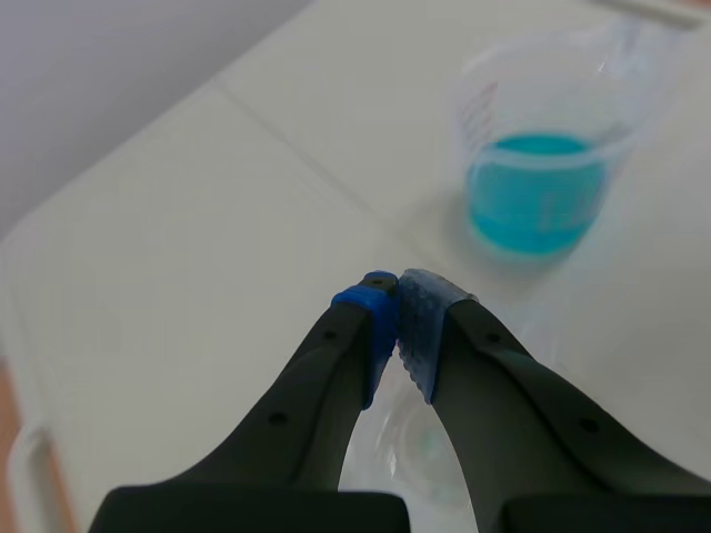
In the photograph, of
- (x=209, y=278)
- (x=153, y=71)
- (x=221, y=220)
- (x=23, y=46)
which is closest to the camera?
(x=209, y=278)

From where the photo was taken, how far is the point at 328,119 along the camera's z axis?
1.229 feet

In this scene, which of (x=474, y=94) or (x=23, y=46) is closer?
(x=474, y=94)

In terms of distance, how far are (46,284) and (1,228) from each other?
0.795 feet

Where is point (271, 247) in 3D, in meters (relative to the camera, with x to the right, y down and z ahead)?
(-0.064, -0.021, 0.321)

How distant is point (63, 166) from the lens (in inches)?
20.79

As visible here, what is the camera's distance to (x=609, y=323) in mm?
229

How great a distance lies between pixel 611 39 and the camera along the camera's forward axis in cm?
33.1

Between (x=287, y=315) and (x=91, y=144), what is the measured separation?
16.47 inches

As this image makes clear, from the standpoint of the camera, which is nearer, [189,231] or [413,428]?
[413,428]

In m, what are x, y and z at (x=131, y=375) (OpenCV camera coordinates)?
(-0.155, 0.069, 0.297)

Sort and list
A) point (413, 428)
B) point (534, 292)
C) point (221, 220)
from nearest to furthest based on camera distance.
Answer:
1. point (413, 428)
2. point (534, 292)
3. point (221, 220)

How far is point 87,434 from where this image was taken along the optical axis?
0.925ft

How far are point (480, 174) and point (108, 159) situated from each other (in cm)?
38.5

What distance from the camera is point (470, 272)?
267mm

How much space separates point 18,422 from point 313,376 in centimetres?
36.0

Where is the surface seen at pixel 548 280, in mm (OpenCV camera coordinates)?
(109, 3, 251)

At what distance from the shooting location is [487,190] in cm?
22.5

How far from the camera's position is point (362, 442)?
0.766ft

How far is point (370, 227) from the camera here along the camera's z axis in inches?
12.02

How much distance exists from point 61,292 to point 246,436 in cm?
37.4

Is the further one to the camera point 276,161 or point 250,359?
point 276,161
